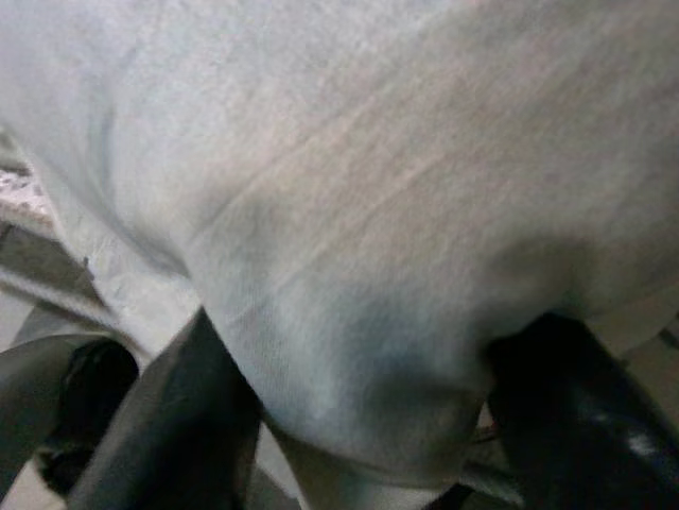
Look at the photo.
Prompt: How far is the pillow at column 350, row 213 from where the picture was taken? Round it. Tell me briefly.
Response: About 6 cm from the camera.

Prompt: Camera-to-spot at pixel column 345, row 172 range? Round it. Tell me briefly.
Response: 6 cm.

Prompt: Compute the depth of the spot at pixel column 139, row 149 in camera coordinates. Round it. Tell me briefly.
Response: 7 cm from the camera.

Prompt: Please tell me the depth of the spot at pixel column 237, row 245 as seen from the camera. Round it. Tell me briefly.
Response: Roughly 6 cm.

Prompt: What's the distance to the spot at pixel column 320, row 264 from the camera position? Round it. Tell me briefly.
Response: 6 cm, roughly.

